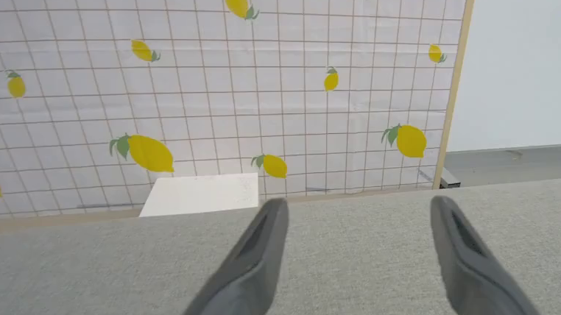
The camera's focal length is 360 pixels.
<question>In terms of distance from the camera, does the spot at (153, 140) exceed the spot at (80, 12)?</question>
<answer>yep</answer>
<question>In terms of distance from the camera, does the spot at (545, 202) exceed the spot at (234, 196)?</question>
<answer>nope</answer>
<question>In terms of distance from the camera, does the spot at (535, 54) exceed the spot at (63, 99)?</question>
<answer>yep</answer>
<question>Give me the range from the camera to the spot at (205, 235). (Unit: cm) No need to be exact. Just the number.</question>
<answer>31</answer>
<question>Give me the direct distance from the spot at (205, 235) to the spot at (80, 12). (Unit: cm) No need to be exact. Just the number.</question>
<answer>58</answer>
